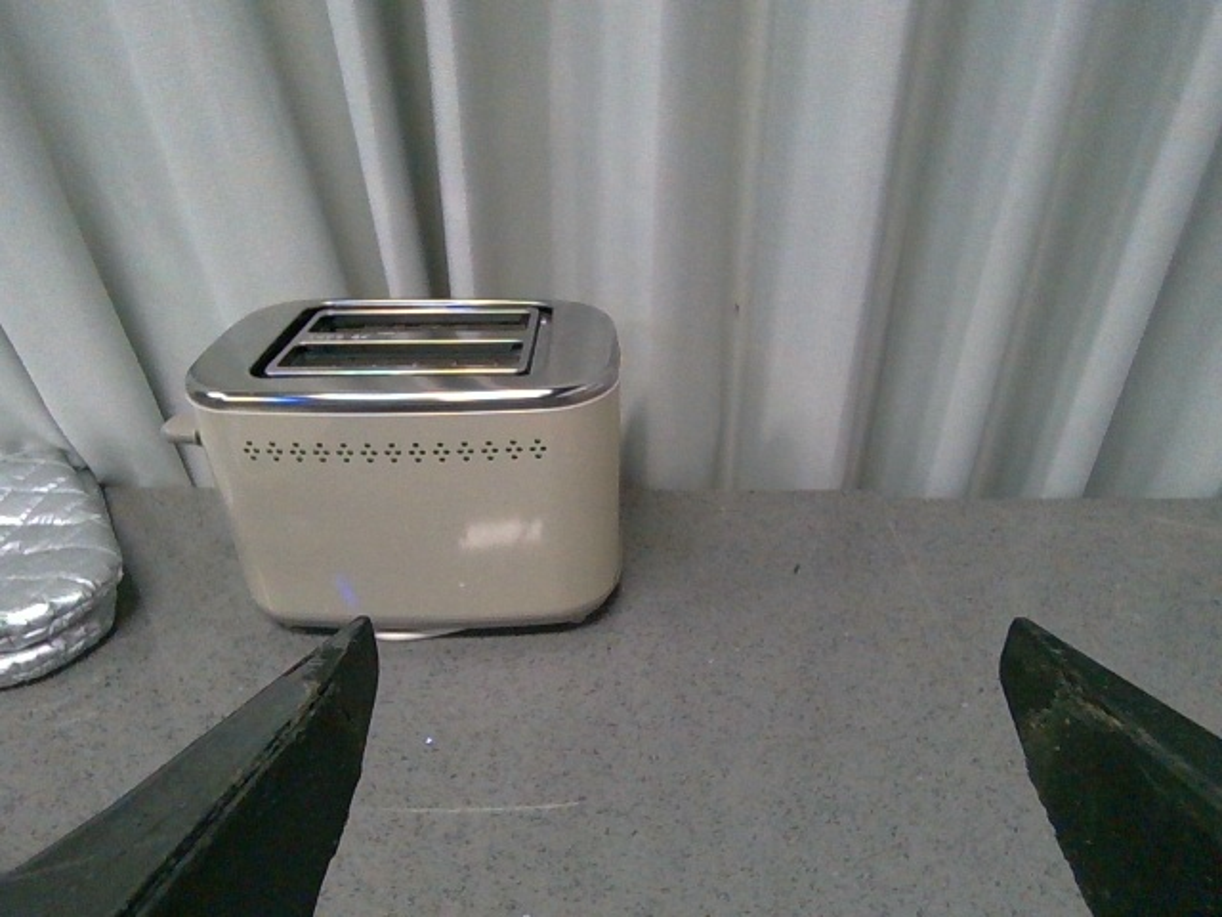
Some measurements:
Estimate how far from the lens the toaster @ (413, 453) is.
It's roughly 41.9 centimetres from the lens.
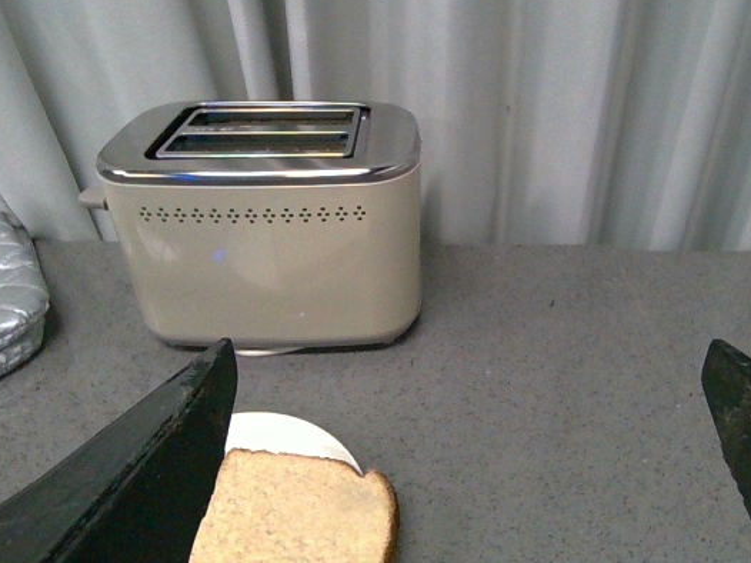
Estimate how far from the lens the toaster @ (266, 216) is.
It's roughly 42.1 centimetres from the lens.
